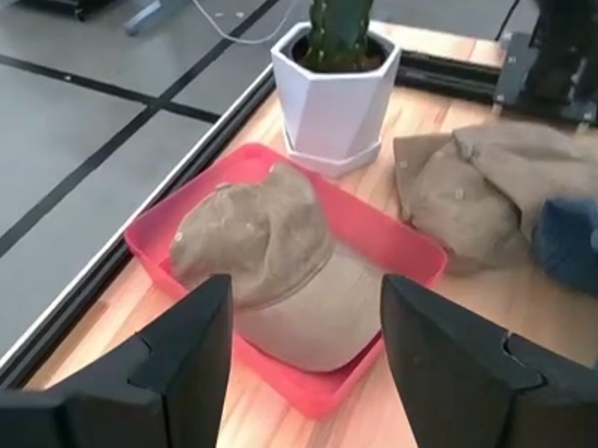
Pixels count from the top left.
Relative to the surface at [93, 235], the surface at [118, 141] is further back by 0.38 m.
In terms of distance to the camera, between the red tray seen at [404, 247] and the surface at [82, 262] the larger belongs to the surface at [82, 262].
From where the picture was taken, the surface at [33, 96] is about 2.42 m away.
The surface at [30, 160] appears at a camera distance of 2.07 m.
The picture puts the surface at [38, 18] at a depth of 3.02 m.
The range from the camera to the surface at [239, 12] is 3.02 m.
